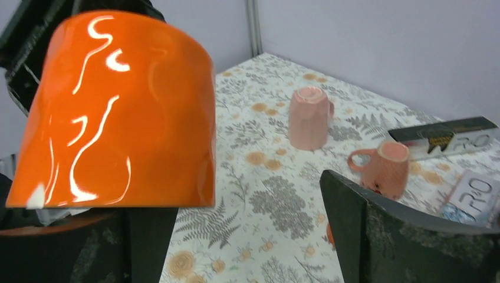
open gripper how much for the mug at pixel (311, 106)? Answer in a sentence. From the image, the width of the mug at pixel (311, 106) is estimated at 7.7 cm.
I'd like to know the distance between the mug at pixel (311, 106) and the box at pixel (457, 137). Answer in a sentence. The 3D distance between the mug at pixel (311, 106) and the box at pixel (457, 137) comes to 26.5 cm.
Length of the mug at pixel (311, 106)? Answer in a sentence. From one end to the other, the mug at pixel (311, 106) is roughly 12.6 cm.
